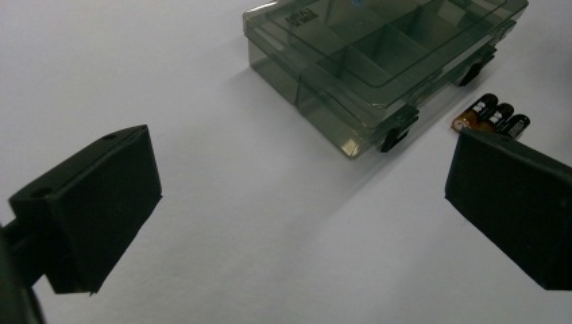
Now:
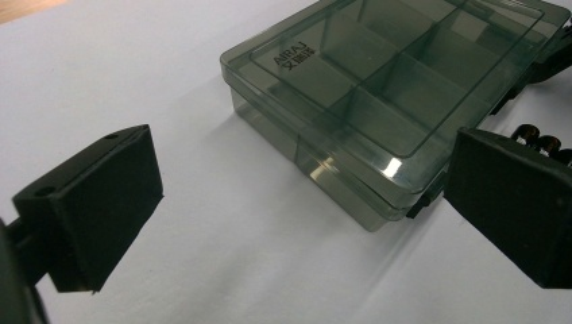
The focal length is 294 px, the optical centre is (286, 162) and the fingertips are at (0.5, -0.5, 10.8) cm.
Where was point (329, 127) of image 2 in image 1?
[325, 68]
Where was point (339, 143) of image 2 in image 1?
[332, 79]
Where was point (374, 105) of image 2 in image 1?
[362, 59]
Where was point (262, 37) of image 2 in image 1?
[278, 4]
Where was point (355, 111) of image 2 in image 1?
[347, 63]
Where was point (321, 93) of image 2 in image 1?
[322, 45]
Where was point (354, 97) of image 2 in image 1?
[347, 53]
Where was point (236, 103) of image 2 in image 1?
[252, 57]
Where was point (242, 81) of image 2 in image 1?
[258, 33]
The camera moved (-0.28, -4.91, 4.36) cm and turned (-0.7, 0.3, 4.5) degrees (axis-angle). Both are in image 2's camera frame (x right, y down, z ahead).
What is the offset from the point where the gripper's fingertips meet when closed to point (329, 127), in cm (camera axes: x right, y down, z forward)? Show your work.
Same point in image 1: (325, 68)
Lens distortion: small
Without the rotation = (325, 68) rotated by (0.7, -0.3, -4.5) degrees = (316, 61)
Shift in y = 61 − 127 = -66 px
Pixels from centre = 61 − 162 = -101 px
Depth = (focal length × move down − pixels from centre × move ahead) ÷ shift = (294 × (-4.91) − (-101) × 4.36) ÷ (-66) = (-1443.54 − (-440.36)) ÷ (-66) = -1003.18 ÷ (-66) = 15.2 cm
Right of the camera = (x − centre x) × depth ÷ focal length = (329 − 286) × 15.2 ÷ 294 = 2.2 cm
Down from the camera = (y − centre y) × depth ÷ focal length = (127 − 162) × 15.2 ÷ 294 = -1.8 cm
Offset = (right, down, depth) − fingertips = (2.2, -1.8, 15.2) − (0.5, -0.5, 10.8) = (1.7, -1.3, 4.4) cm
Between the fingers? no
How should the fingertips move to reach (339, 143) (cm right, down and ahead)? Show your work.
Same point in image 1: (332, 79)
Lens distortion: small
Without the rotation = (332, 79) rotated by (0.7, -0.3, -4.5) degrees = (324, 72)
Shift in y = 72 − 143 = -71 px
Pixels from centre = 72 − 162 = -90 px
Depth = (focal length × move down − pixels from centre × move ahead) ÷ shift = (294 × (-4.91) − (-90) × 4.36) ÷ (-71) = (-1443.54 − (-392.4)) ÷ (-71) = -1051.14 ÷ (-71) = 14.8 cm
Right of the camera = (x − centre x) × depth ÷ focal length = (339 − 286) × 14.8 ÷ 294 = 2.7 cm
Down from the camera = (y − centre y) × depth ÷ focal length = (143 − 162) × 14.8 ÷ 294 = -1.0 cm
Offset = (right, down, depth) − fingertips = (2.7, -1.0, 14.8) − (0.5, -0.5, 10.8) = (2.2, -0.5, 4.0) cm
Between the fingers? no
